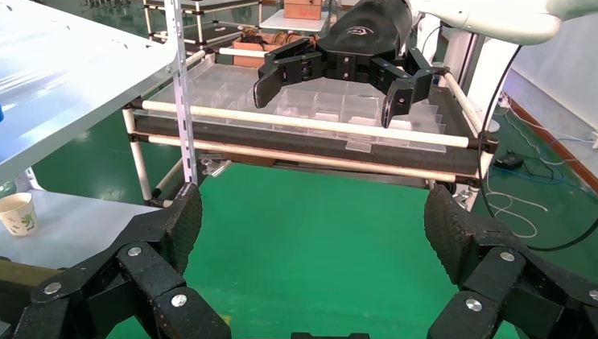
**Question:** Which is more close to camera, point 544,173 or point 233,203?
a) point 233,203
b) point 544,173
**Answer:** a)

**Question:** Point 440,323 or point 138,208: which one is farther away from the camera?
a) point 138,208
b) point 440,323
**Answer:** a)

**Question:** depth check: point 554,242 vs point 26,29, which is farther
a) point 26,29
b) point 554,242
**Answer:** b)

**Question:** Q: distance between point 158,68 and point 554,242?
a) 1.110 meters
b) 2.050 meters
c) 3.787 meters
**Answer:** b)

**Question:** From this vantage point, how far off is point 158,68?
a) 0.574 meters
b) 0.393 meters
**Answer:** a)

